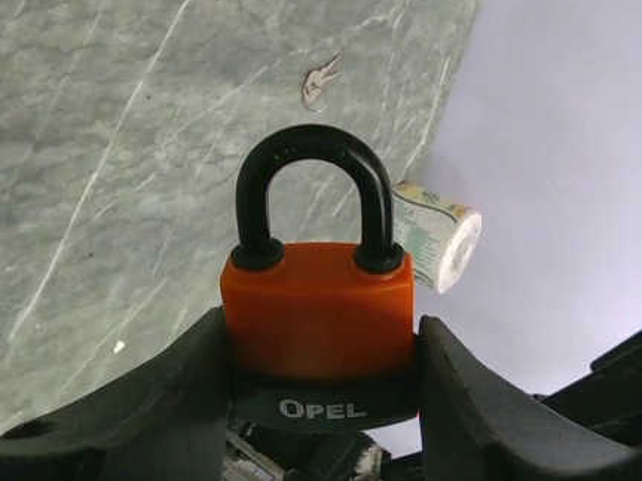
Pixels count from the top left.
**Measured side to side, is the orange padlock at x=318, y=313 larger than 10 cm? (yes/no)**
No.

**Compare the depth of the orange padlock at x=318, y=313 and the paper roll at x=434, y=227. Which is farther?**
I'd go with the paper roll.

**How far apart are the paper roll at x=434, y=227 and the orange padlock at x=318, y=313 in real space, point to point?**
About 49.8 cm.

